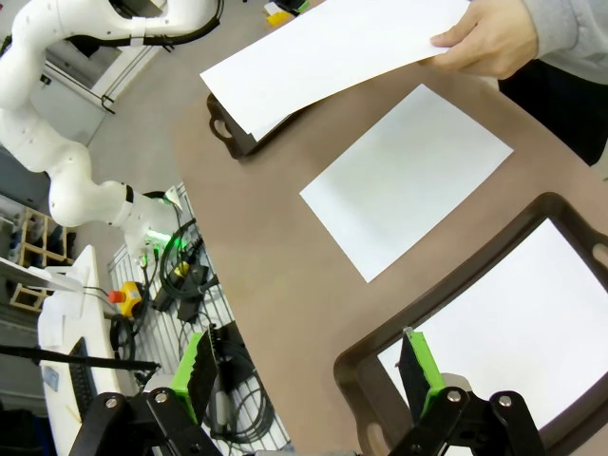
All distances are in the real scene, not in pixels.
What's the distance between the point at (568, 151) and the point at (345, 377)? 45.8 centimetres
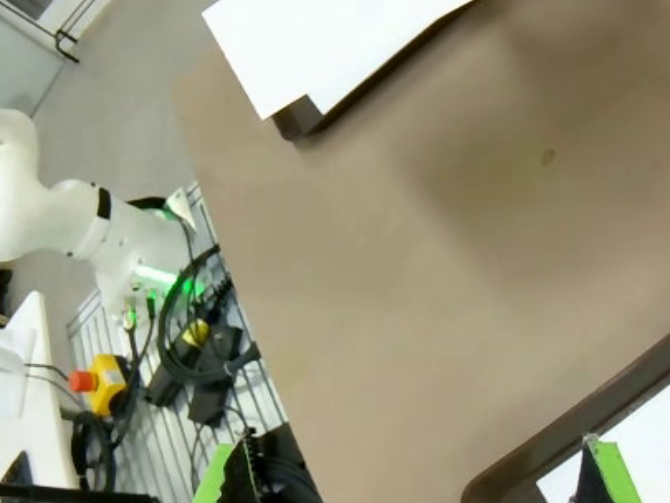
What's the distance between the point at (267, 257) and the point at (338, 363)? 17.0 centimetres
